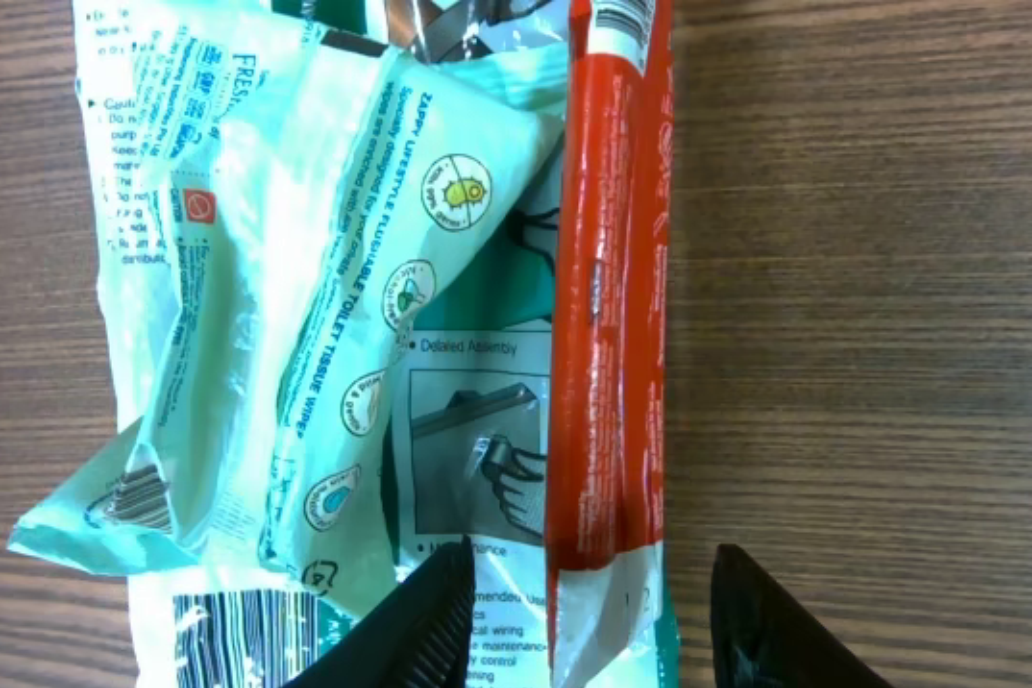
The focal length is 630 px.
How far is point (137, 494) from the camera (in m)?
0.110
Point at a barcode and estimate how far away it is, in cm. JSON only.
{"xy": [248, 631], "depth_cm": 14.8}
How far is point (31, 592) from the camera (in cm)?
18.1
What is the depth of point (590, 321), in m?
0.101
